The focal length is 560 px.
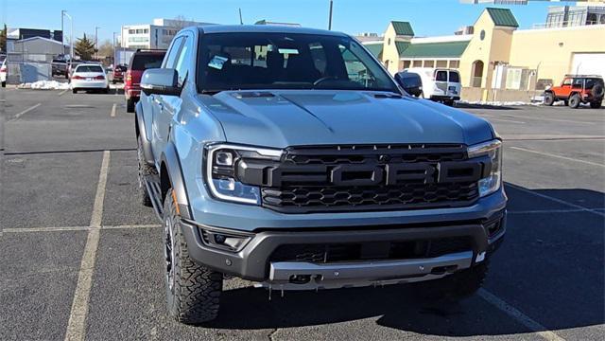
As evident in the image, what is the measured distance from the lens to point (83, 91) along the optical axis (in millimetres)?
30516

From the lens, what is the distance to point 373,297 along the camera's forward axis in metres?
4.09

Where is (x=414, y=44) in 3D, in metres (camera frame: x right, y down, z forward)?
(12.74, -14.35, 63.81)

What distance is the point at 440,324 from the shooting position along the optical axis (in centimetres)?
370

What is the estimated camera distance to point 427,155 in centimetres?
304

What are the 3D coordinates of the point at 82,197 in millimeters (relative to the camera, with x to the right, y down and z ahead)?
(-2638, 323, 6734)

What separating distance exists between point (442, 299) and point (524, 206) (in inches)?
138

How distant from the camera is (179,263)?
321 cm

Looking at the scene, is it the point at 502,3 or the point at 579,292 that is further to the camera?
the point at 502,3

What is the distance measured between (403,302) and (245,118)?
6.14 ft

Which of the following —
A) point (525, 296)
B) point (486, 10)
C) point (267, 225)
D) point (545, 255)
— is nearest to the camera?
point (267, 225)

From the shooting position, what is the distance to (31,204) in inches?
249

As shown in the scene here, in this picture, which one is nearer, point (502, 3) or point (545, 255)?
point (545, 255)

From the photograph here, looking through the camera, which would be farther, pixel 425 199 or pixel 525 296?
pixel 525 296

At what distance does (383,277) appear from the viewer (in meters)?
2.97

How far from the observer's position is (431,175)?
9.95ft

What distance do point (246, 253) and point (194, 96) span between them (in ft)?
4.59

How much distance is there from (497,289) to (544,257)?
1047 mm

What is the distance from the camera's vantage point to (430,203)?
3074mm

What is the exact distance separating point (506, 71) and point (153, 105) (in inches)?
1788

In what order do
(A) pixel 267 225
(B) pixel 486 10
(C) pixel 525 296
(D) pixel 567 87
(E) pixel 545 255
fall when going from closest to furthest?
(A) pixel 267 225 → (C) pixel 525 296 → (E) pixel 545 255 → (D) pixel 567 87 → (B) pixel 486 10

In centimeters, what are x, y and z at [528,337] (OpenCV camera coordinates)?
(144, 106, 356)

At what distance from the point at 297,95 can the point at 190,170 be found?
3.45 feet
